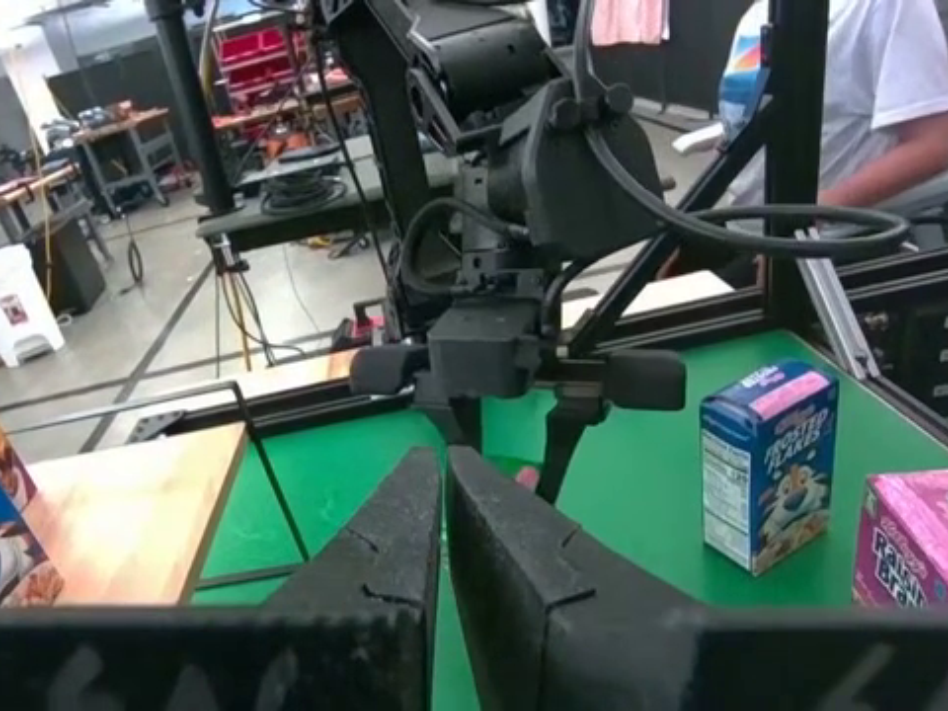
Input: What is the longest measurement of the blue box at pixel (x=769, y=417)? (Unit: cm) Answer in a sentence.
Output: Taking its longest dimension, the blue box at pixel (x=769, y=417) measures about 13 centimetres.
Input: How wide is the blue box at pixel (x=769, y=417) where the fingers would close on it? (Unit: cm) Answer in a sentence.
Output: The real-world width of the blue box at pixel (x=769, y=417) is close to 8 centimetres.
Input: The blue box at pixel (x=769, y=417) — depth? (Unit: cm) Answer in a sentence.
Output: Seen from the camera, the blue box at pixel (x=769, y=417) lies at a depth of 37 centimetres.
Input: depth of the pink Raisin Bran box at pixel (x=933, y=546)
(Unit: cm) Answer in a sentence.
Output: The distance between the camera and the pink Raisin Bran box at pixel (x=933, y=546) comes out to 27 centimetres.
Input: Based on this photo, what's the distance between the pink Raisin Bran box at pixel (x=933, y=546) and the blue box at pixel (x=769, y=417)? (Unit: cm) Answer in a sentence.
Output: The vector from the pink Raisin Bran box at pixel (x=933, y=546) to the blue box at pixel (x=769, y=417) has a length of 11 centimetres.
